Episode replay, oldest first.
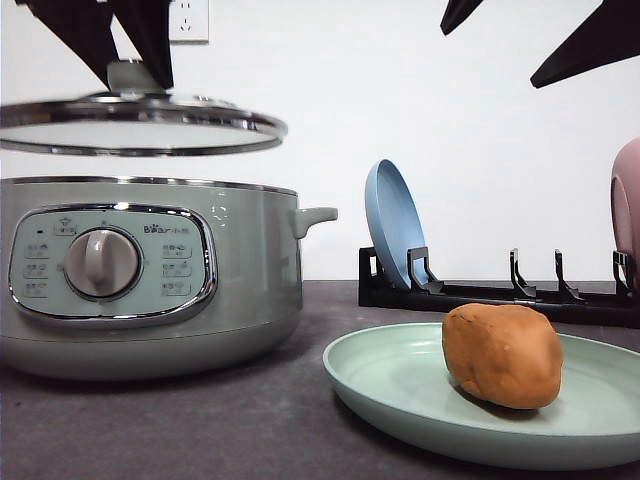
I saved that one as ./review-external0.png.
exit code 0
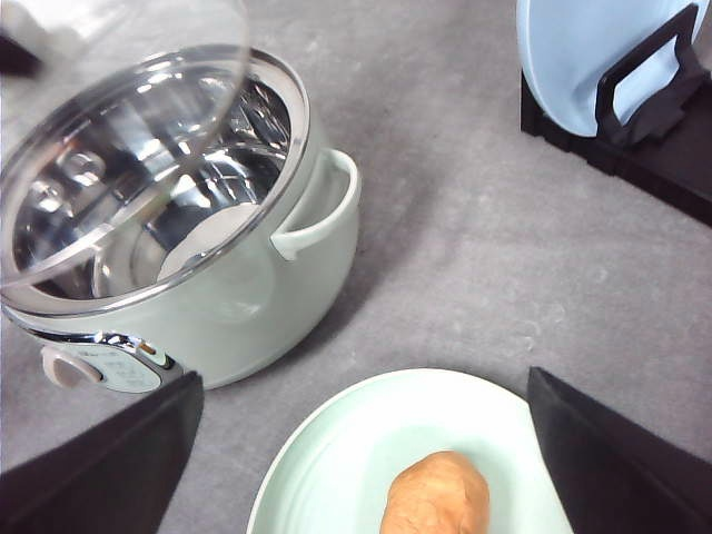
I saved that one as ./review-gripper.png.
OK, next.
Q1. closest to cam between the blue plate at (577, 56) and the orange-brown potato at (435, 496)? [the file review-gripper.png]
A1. the orange-brown potato

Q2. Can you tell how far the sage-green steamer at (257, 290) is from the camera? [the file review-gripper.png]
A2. 29.9 centimeters

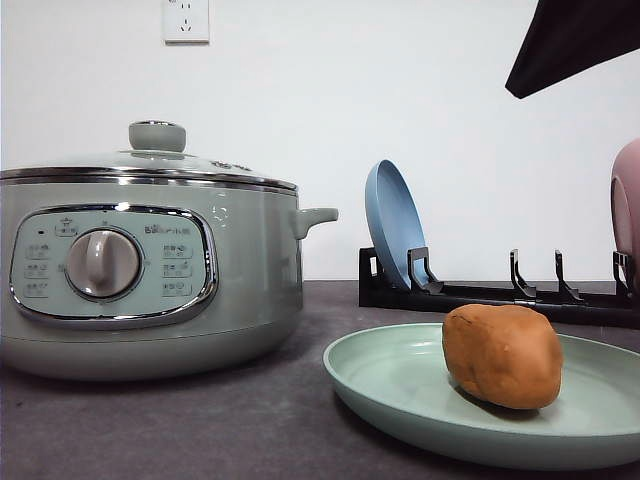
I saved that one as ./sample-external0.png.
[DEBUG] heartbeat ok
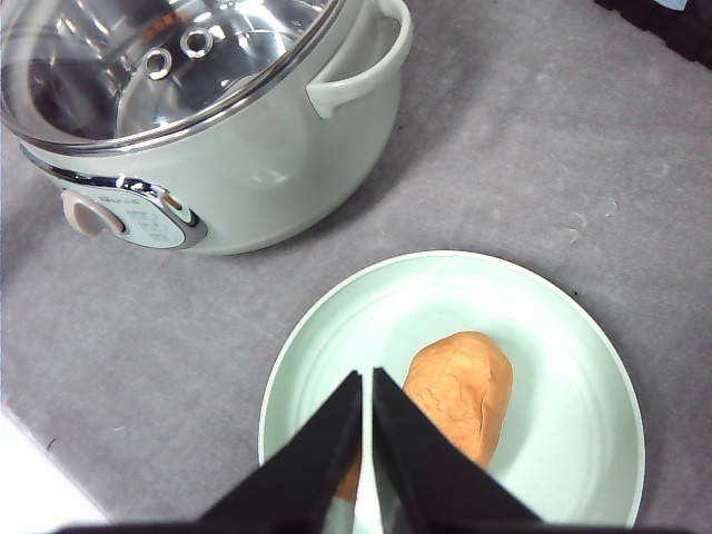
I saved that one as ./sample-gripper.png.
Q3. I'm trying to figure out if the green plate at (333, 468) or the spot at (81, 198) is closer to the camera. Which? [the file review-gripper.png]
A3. the green plate at (333, 468)

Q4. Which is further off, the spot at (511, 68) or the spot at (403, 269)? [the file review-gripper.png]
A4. the spot at (511, 68)

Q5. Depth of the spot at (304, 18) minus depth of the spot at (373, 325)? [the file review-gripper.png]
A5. 27.3 centimeters

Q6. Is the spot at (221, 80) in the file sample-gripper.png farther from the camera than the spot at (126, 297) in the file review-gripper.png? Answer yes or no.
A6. yes

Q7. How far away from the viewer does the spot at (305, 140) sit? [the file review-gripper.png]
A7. 30.6 centimeters

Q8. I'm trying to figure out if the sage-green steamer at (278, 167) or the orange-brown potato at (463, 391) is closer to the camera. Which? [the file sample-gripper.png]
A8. the orange-brown potato

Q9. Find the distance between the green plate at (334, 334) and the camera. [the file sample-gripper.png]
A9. 31.6 centimeters

